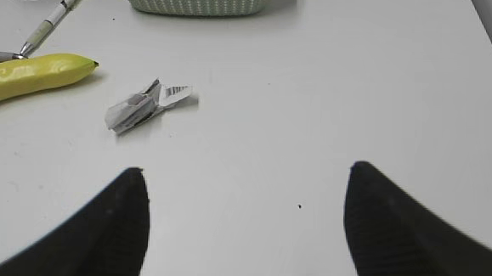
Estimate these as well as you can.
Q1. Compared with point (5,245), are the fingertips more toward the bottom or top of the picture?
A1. The fingertips are closer to the top edge than point (5,245).

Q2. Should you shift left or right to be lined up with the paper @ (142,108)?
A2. Pretty sure it's left.

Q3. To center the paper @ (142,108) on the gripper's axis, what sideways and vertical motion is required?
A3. Move the gripper 9.7 cm left and 9.1 cm down.

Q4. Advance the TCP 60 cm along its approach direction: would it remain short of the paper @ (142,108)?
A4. no

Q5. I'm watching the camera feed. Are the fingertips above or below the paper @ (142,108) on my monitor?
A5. In the image, the fingertips are below the paper @ (142,108).

